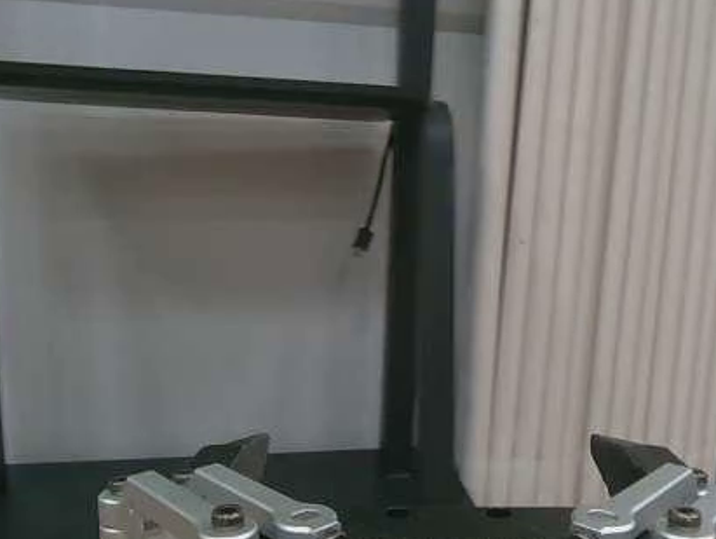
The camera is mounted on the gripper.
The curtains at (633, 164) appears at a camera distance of 87.3 centimetres.
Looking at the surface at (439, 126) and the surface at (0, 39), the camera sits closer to the surface at (439, 126).
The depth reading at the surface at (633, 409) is 92.9 centimetres.
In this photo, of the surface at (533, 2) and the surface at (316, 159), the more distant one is the surface at (316, 159).
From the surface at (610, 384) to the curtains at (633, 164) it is 30.0 centimetres.
